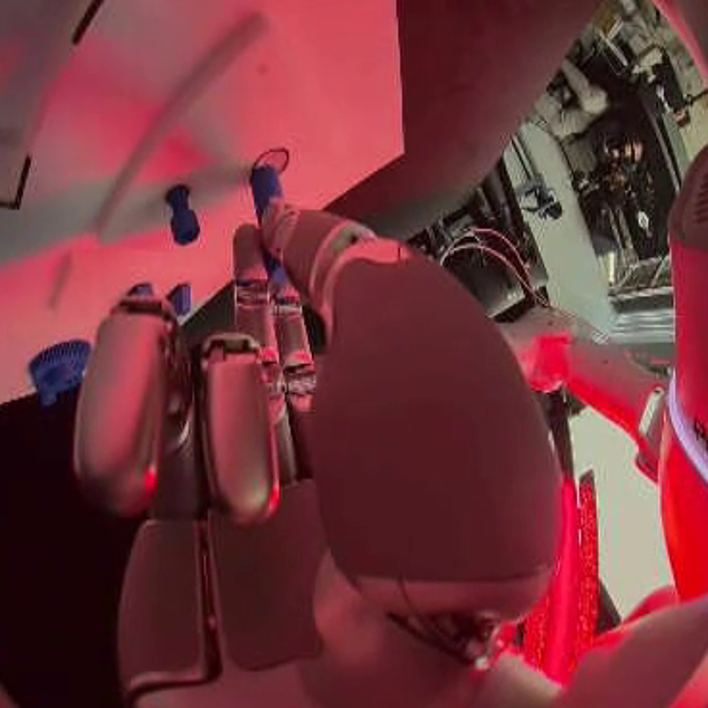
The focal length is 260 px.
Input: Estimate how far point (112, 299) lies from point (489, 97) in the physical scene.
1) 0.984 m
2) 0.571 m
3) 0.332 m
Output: 3
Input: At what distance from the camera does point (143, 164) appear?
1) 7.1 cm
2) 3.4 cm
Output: 1
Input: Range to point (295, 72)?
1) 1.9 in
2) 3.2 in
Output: 2
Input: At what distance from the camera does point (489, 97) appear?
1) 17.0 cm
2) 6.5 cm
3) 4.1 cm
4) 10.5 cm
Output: 1
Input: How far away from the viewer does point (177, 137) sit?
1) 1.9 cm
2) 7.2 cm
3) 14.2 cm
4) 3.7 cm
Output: 2
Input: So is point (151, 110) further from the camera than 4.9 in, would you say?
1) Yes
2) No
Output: 2
